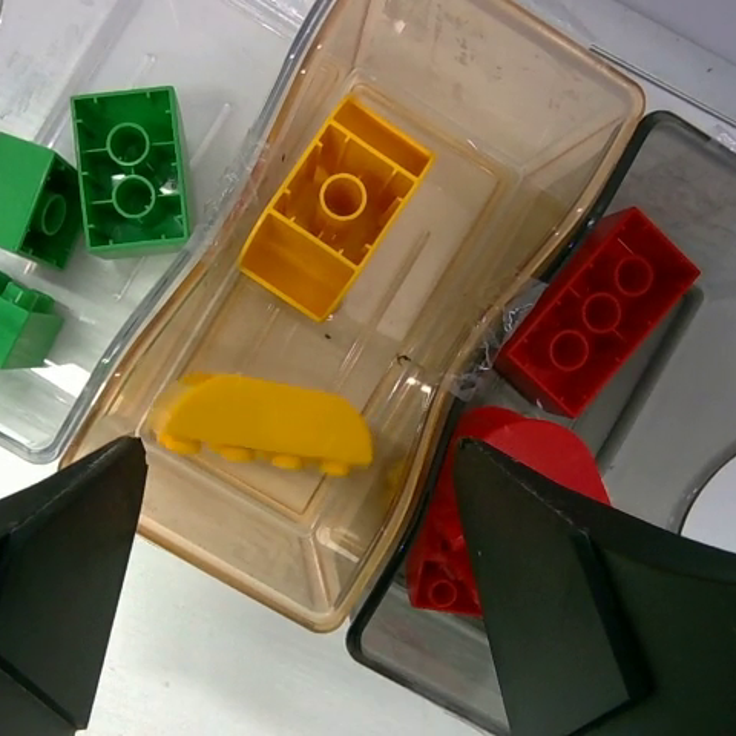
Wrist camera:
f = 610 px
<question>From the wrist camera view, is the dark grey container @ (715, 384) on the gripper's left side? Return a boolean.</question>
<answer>false</answer>
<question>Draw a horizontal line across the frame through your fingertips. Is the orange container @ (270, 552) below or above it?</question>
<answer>below</answer>
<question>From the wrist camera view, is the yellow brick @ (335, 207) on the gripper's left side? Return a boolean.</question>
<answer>false</answer>
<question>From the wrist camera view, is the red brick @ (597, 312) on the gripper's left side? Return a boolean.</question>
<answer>false</answer>
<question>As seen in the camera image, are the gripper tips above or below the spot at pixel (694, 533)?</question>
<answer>above</answer>
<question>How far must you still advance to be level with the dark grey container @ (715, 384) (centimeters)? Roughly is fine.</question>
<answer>6 cm</answer>
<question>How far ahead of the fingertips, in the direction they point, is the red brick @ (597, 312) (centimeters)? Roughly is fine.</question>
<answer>6 cm</answer>
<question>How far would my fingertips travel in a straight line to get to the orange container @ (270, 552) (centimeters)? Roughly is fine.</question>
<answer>4 cm</answer>
